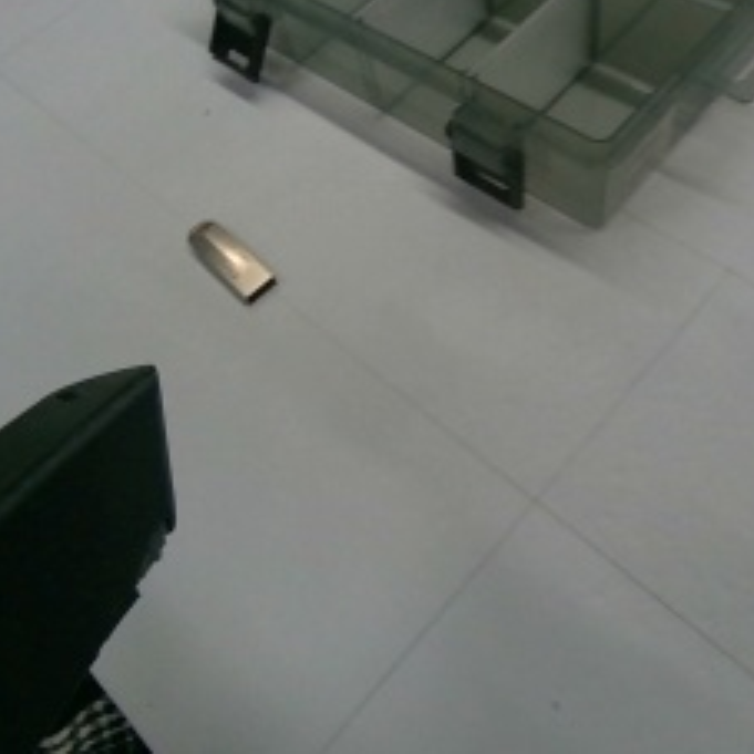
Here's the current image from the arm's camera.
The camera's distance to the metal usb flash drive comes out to 24.6 cm.
